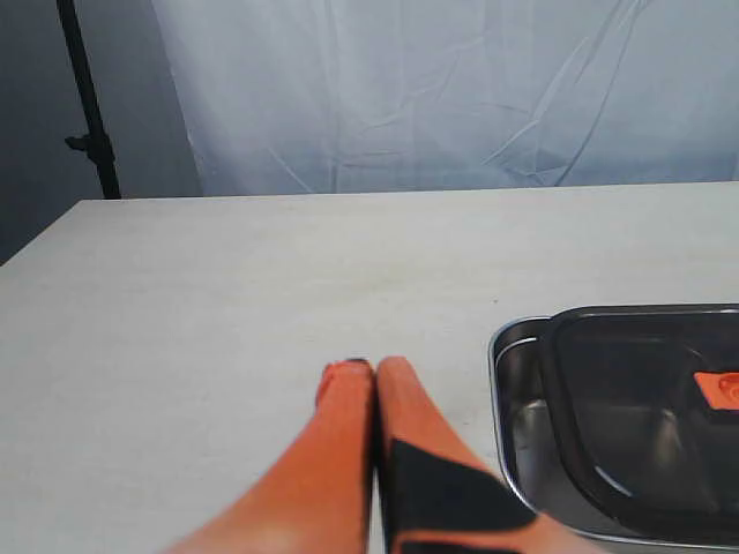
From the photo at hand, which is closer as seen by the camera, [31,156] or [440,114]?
[440,114]

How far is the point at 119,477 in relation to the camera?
1.152 ft

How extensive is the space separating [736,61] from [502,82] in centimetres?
25.9

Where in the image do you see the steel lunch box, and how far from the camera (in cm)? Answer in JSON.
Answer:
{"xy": [514, 394], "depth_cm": 36.3}

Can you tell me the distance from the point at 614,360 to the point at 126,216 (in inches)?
21.61

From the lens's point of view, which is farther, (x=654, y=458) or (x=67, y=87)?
(x=67, y=87)

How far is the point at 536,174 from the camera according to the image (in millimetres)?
737

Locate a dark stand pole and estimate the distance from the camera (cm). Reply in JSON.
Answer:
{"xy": [87, 97], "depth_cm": 67.8}

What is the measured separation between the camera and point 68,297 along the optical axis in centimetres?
52.8

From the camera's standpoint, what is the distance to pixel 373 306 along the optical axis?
1.601 ft

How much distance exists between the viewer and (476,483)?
0.238 ft

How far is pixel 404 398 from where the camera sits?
0.096 meters

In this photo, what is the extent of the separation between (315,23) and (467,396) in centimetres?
47.7

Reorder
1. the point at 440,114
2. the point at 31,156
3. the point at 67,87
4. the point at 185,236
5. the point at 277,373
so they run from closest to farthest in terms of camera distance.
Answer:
the point at 277,373 < the point at 185,236 < the point at 440,114 < the point at 67,87 < the point at 31,156

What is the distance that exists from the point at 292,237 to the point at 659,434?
38.2cm

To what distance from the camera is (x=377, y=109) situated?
0.712m

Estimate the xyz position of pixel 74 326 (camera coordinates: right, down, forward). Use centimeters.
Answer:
(-25.0, 6.4, 48.8)

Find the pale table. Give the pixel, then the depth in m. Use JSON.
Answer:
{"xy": [232, 300], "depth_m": 0.508}

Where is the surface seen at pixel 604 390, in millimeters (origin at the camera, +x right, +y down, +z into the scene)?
(152, 90, 369)

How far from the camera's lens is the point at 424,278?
52.2 cm
